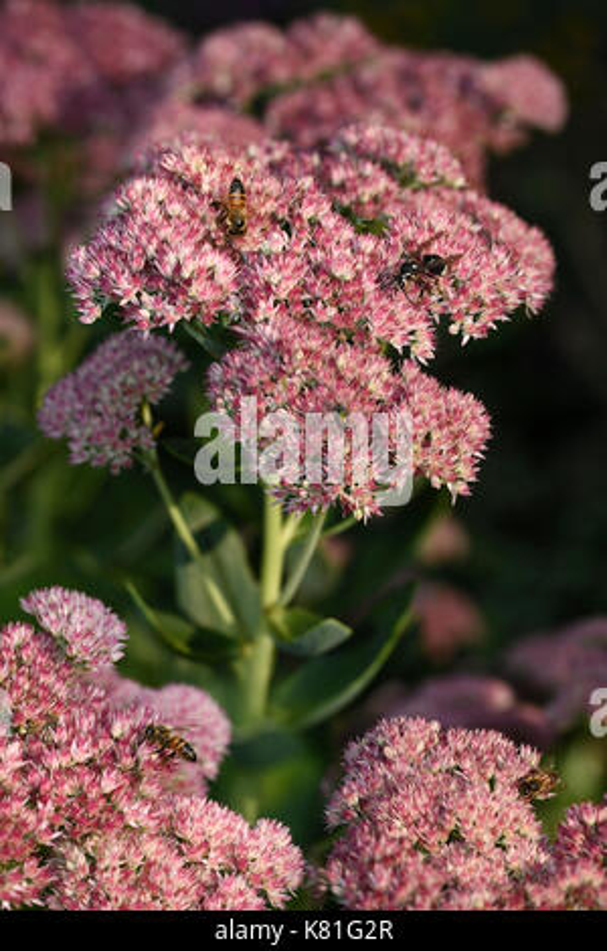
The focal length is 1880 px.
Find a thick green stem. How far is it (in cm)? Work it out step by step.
Location: (189, 541)
Endpoints: (148, 458), (229, 626)
Apparent size = sqrt((229 - 148)^2 + (626 - 458)^2) = 187 px
True size: about 4.6 cm
Distance = focal length * true size / apparent size = 1880 * 4.6 / 187 = 46.2 cm
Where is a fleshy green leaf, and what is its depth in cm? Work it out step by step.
Location: (336, 676)
Endpoints: (276, 721), (409, 620)
Apparent size = sqrt((409 - 276)^2 + (721 - 620)^2) = 167 px
True size: about 4.3 cm
Distance = focal length * true size / apparent size = 1880 * 4.3 / 167 = 48.4 cm
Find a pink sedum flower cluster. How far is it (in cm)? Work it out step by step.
Location: (322, 282)
Endpoints: (104, 221), (533, 310)
Apparent size = sqrt((533 - 104)^2 + (310 - 221)^2) = 438 px
True size: about 9.8 cm
Distance = focal length * true size / apparent size = 1880 * 9.8 / 438 = 42.1 cm
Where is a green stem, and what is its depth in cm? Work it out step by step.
Location: (268, 597)
Endpoints: (253, 723), (268, 492)
Apparent size = sqrt((268 - 253)^2 + (723 - 492)^2) = 231 px
True size: about 5.9 cm
Distance = focal length * true size / apparent size = 1880 * 5.9 / 231 = 48.0 cm
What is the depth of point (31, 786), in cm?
38.1
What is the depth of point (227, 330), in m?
0.44
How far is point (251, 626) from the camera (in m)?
0.47
